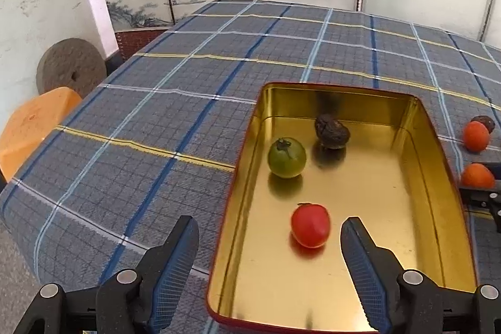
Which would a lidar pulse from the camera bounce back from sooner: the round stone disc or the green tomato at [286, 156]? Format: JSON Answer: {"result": "the green tomato"}
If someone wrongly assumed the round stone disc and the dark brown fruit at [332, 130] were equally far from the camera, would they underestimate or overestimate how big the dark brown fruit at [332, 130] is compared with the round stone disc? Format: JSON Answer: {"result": "overestimate"}
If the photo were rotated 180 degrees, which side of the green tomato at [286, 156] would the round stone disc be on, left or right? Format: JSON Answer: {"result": "right"}
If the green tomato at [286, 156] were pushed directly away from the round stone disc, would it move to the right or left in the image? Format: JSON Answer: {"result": "right"}
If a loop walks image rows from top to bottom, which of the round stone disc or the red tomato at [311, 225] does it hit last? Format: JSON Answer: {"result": "the red tomato"}
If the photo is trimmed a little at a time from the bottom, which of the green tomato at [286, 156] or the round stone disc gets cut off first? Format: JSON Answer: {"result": "the green tomato"}
